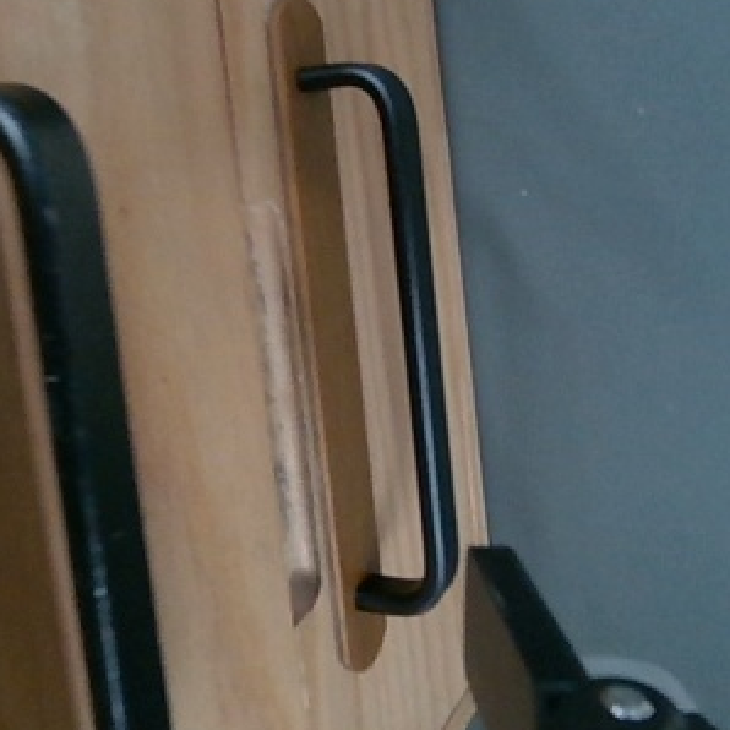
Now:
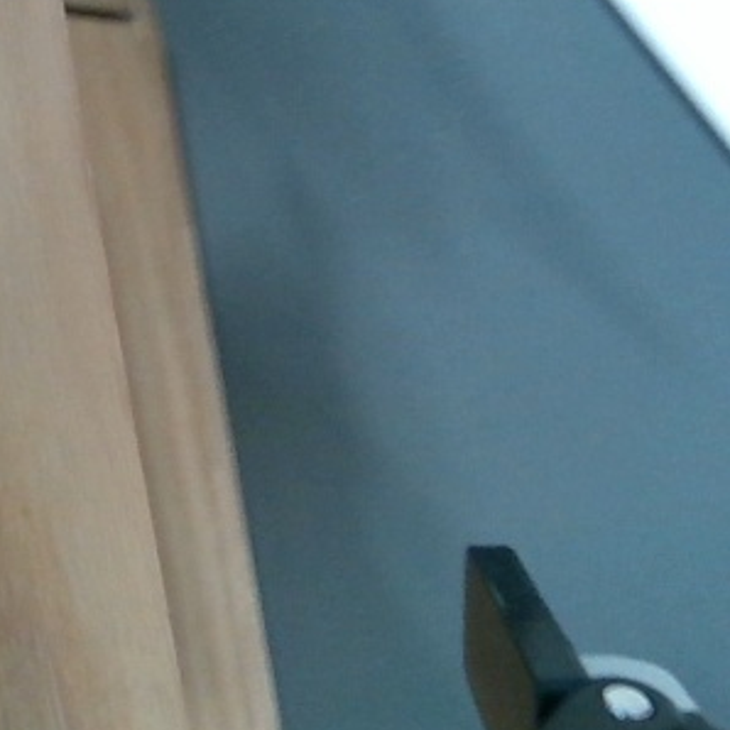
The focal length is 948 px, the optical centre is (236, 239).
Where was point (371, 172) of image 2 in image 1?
[669, 80]
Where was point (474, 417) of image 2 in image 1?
out of view
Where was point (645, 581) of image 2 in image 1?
out of view
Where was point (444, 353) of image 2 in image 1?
out of view
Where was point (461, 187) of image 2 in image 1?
out of view
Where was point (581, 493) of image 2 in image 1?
out of view
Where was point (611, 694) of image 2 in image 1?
on the gripper
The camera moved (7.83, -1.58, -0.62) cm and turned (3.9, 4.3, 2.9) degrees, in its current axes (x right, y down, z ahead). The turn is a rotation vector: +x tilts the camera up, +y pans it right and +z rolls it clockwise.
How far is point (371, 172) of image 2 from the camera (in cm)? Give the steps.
In image 1: (669, 80)
Lens distortion: small
Corrected for the turn = (669, 80) rotated by (-3.9, -4.3, -2.9) degrees = (576, 130)
Disparity in x = 576 - 371 = 205 px
Pixels from centre = 576 - 236 = 340 px
Depth = (focal length × move right - pixels from centre × move ahead) / disparity = (948 × 7.83 - 340 × (-0.62)) / 205 = (7422.84 - (-210.8)) / 205 = 7633.64 / 205 = 37.2 cm
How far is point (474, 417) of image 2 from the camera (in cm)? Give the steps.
In image 1: out of view, so can't triangulate
Depth ≈ 35.8 cm
